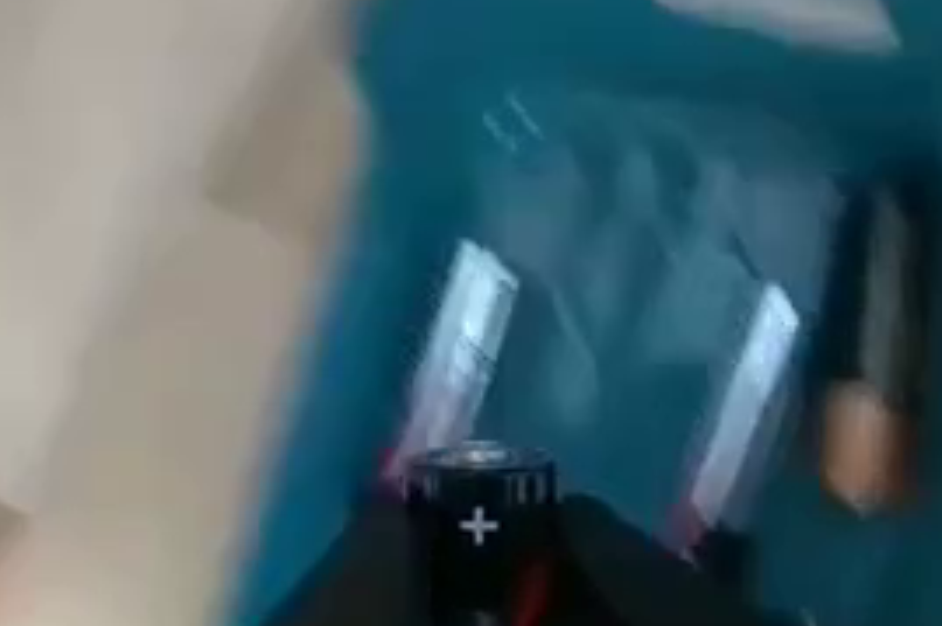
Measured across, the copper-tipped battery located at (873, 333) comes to 1.5 centimetres.
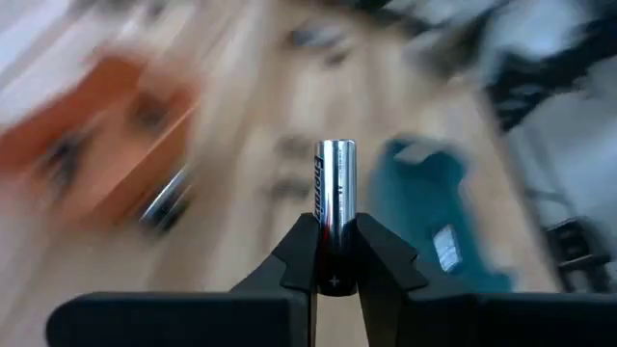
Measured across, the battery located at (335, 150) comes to 1.1 centimetres.
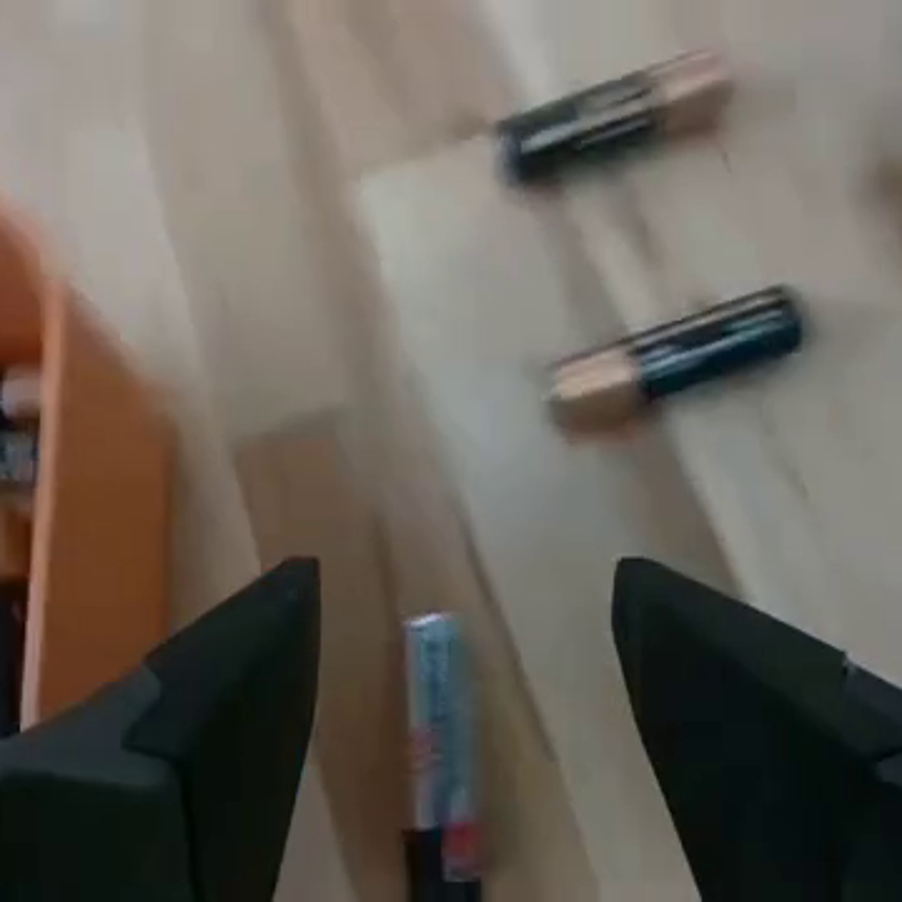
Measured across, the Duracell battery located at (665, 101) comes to 1.5 centimetres.
